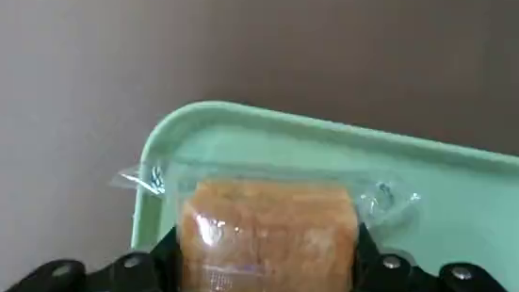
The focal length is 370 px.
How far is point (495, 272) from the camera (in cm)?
17.6
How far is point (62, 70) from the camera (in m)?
0.174
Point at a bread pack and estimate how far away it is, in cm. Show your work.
Location: (267, 244)
Edge pixels: (182, 252), (354, 252)
Span in pixels = 354 - 182 = 172 px
Real span: about 5.6 cm
Distance = focal length * real span / span in pixels = 370 * 5.6 / 172 = 12.0 cm
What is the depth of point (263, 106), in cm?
17.1
